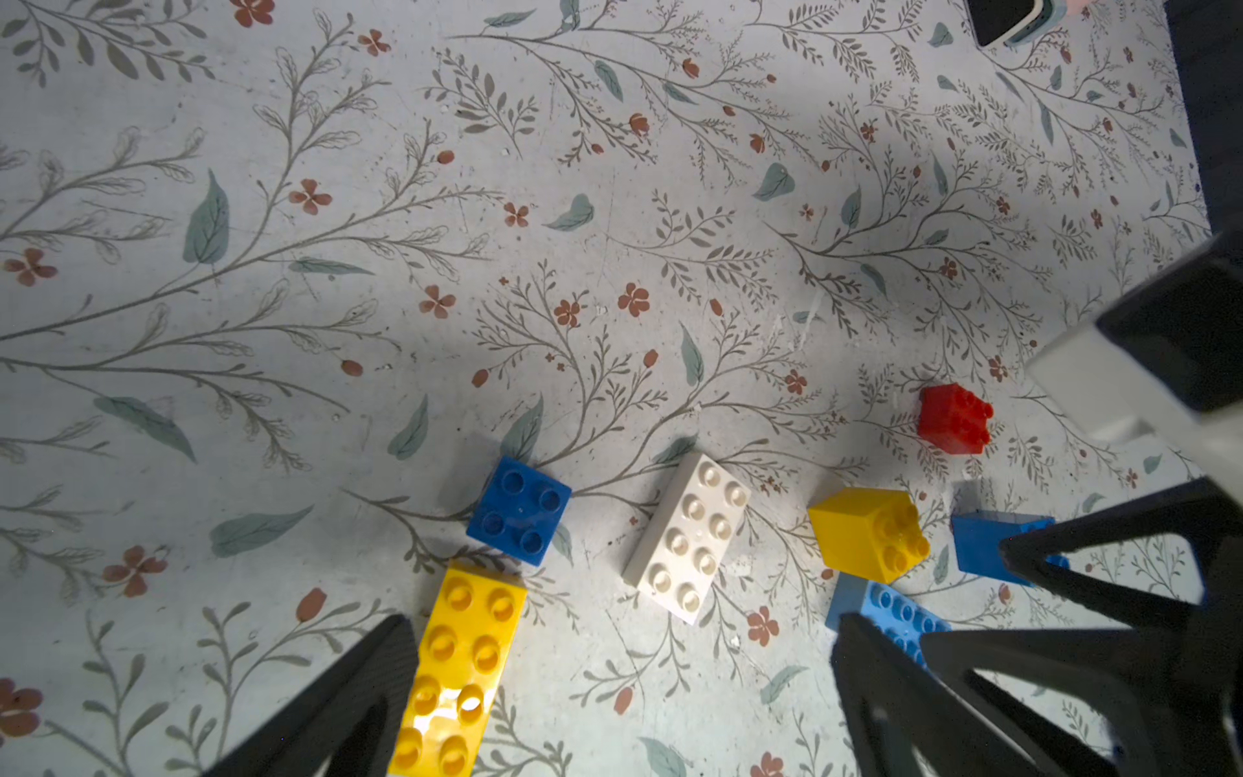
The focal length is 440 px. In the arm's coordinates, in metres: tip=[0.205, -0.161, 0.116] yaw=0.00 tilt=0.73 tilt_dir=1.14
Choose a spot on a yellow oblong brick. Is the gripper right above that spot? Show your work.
Yellow oblong brick: at (463, 665)
Spot straight below the gripper: (545, 561)
Gap right in the picture ≈ -0.029 m
Gap up in the picture ≈ -0.033 m
Picture right, in the arm's axes = (cos(yaw), sin(yaw)) = (cos(0.00), sin(0.00)) = (1.000, 0.000)
Picture up, in the arm's axes = (-sin(yaw), cos(yaw)) = (0.000, 1.000)
Move = gap right * picture right + gap up * picture up = -0.029 * (1.000, 0.000) + (-0.033) * (0.000, 1.000) = (-0.029, -0.033) m
Target = tip + move = (0.205, -0.161) + (-0.029, -0.033) = (0.176, -0.194) m
Distance to move = sqrt((-0.029)^2 + (-0.033)^2) = 0.044 m
Lined up (within 0.02 m)? 0.044 >= 0.02, so no
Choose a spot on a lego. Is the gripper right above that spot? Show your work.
Lego: at (690, 538)
Spot straight below the gripper: (545, 561)
Gap right in the picture ≈ 0.064 m
Gap up in the picture ≈ 0.005 m
Picture right, in the arm's axes = (cos(yaw), sin(yaw)) = (cos(0.00), sin(0.00)) = (1.000, 0.000)
Picture up, in the arm's axes = (-sin(yaw), cos(yaw)) = (0.000, 1.000)
Move = gap right * picture right + gap up * picture up = 0.064 * (1.000, 0.000) + 0.005 * (0.000, 1.000) = (0.064, 0.005) m
Target = tip + move = (0.205, -0.161) + (0.064, 0.005) = (0.269, -0.156) m
Distance to move = sqrt(0.064^2 + 0.005^2) = 0.064 m
Lined up (within 0.02 m)? 0.064 >= 0.02, so no
